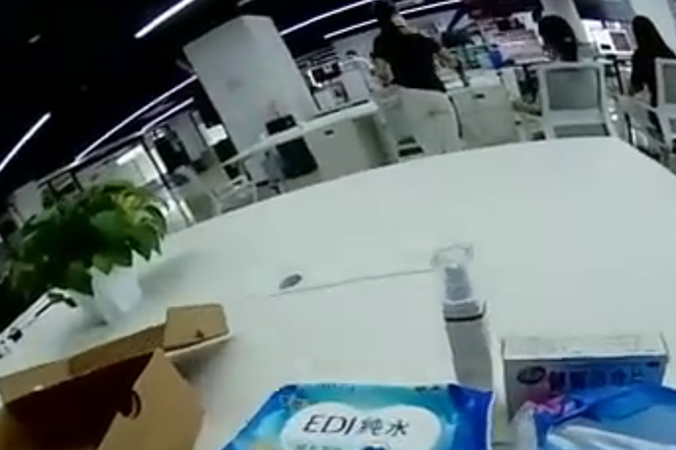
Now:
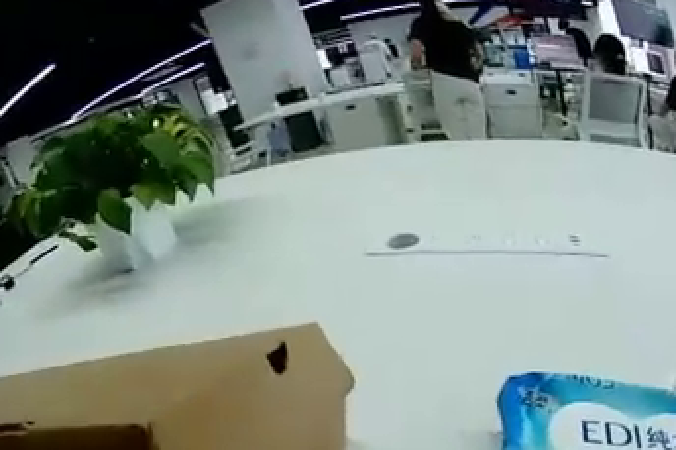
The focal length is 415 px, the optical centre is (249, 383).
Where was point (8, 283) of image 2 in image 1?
[16, 335]
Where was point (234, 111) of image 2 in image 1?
[228, 143]
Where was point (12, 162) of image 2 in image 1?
[20, 208]
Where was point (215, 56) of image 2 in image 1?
[202, 90]
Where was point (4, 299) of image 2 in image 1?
[13, 349]
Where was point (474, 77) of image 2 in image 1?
[440, 88]
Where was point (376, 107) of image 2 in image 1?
[354, 128]
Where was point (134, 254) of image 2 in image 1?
[105, 309]
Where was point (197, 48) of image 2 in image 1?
[185, 84]
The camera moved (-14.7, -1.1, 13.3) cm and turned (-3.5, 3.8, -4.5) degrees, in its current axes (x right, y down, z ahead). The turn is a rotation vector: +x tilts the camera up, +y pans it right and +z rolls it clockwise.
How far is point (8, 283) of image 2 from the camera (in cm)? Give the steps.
Match in image 1: (16, 335)
Lens distortion: too large to triangulate
Depth by eye ~ 112.1 cm
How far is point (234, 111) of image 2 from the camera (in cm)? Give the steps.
Match in image 1: (228, 143)
Lens distortion: too large to triangulate
Depth by eye ~ 490.4 cm
